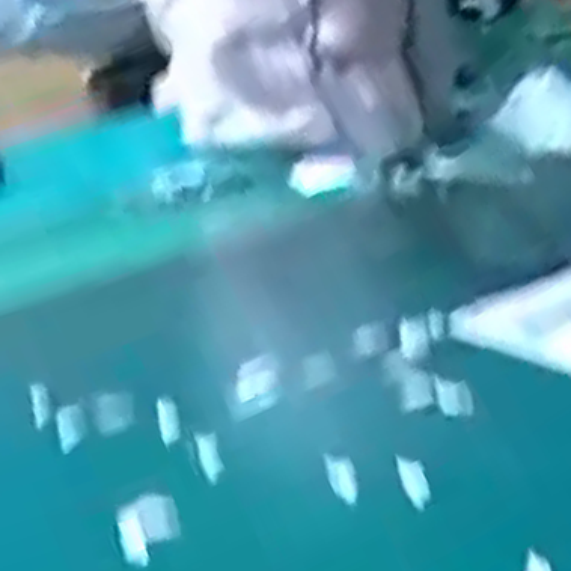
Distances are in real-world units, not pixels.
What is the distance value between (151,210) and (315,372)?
0.46 metres

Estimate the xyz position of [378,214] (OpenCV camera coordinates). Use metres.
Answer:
(0.080, -0.060, 1.007)

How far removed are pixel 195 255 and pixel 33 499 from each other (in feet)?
1.02

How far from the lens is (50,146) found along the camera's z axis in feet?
4.23

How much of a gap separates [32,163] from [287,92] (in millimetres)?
269

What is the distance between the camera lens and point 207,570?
71.9 centimetres

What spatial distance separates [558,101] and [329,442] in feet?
2.26

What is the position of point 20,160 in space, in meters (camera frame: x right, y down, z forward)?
(-0.264, -0.125, 1.233)

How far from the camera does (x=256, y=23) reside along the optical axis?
43.24 inches

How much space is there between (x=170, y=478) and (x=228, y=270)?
292 mm

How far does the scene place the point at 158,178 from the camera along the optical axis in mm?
1127

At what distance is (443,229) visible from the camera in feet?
3.27

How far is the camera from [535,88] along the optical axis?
1253 millimetres

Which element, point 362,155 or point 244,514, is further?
point 362,155

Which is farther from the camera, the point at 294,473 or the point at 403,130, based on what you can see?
the point at 403,130

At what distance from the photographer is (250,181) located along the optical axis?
1.15 m

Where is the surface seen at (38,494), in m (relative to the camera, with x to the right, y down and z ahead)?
(-0.136, 0.116, 0.672)

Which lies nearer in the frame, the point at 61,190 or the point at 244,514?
the point at 244,514

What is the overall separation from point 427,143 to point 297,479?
1.762ft

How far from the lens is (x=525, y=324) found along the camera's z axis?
2.324ft

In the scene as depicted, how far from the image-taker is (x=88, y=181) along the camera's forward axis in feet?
3.77
